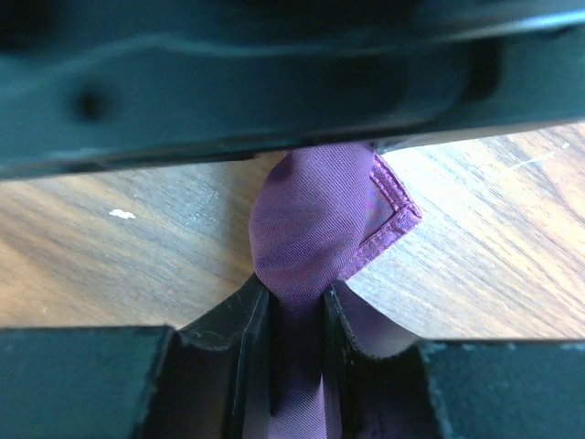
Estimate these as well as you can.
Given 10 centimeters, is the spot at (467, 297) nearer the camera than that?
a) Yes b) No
b
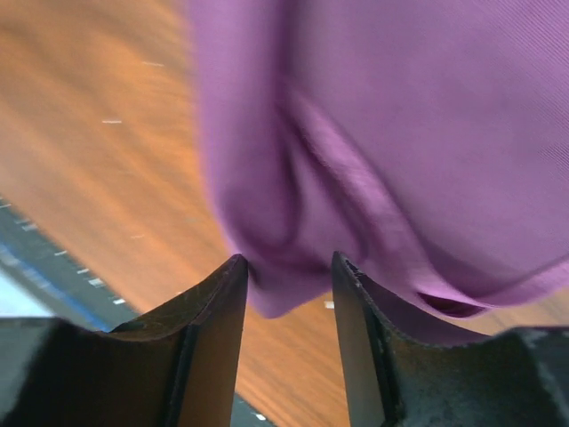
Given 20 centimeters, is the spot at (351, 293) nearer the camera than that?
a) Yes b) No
a
